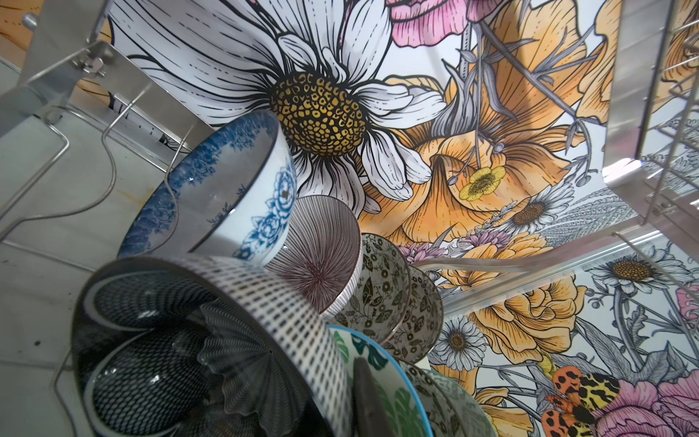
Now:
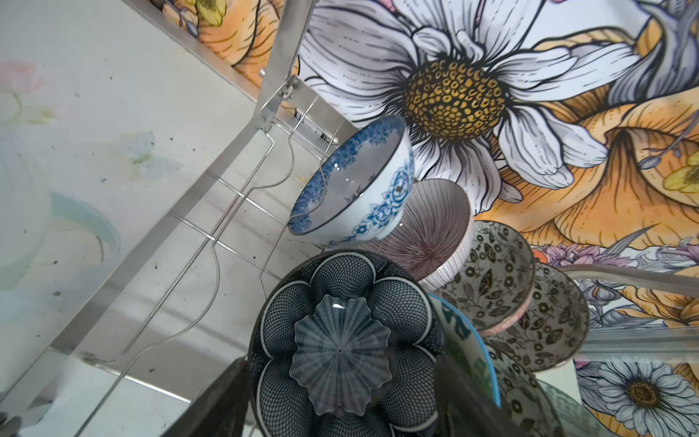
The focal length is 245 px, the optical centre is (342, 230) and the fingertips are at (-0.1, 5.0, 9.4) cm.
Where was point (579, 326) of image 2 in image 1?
[435, 312]
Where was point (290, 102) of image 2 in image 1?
[99, 83]
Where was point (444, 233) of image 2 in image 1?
[330, 251]
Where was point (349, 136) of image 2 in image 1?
[202, 139]
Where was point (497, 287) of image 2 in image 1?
[377, 293]
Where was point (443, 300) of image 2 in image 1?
[351, 333]
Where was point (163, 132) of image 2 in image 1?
out of view
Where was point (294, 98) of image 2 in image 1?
[107, 78]
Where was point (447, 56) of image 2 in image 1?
[314, 70]
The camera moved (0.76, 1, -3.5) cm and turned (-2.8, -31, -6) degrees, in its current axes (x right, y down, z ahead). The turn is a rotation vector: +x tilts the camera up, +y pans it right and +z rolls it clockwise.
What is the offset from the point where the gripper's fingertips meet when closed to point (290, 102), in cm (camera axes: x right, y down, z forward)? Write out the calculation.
In image 1: (99, 83)
Lens distortion: small
With the camera's turn undone = (99, 83) rotated by (2.8, 31, 6) degrees = (291, 95)
Disparity in y = 95 - 102 = -7 px, too small to triangulate
Estimated depth ~ 24.8 cm
Right of the camera ~ -5.3 cm
Down from the camera ~ -12.2 cm
Offset = (right, down, depth) - fingertips = (-5.3, -12.2, 24.8) - (-0.1, 5.0, 9.4) = (-5.2, -17.2, 15.4) cm
If I closed now, would that point be between the fingertips? no
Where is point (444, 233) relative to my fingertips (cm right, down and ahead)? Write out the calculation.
In image 1: (330, 251)
Lens distortion: small
With the camera's turn undone = (330, 251) rotated by (2.8, 31, 6) degrees = (471, 247)
Disparity in x = 471 - 444 = 27 px
Pixels from centre = 471 - 342 = 129 px
Depth = (focal length * move right - pixels from centre * move ahead) / disparity = (245 * 0.76 - 129 * (-3.5)) / 27 = (186.2 - (-451.5)) / 27 = 637.7 / 27 = 23.6 cm
Right of the camera = (x - centre x) * depth / focal length = (444 - 342) * 23.6 / 245 = 9.8 cm
Down from the camera = (y - centre y) * depth / focal length = (233 - 230) * 23.6 / 245 = 0.3 cm
Offset = (right, down, depth) - fingertips = (9.8, 0.3, 23.6) - (-0.1, 5.0, 9.4) = (9.9, -4.7, 14.2) cm
If I closed now, would that point be between the fingertips? no
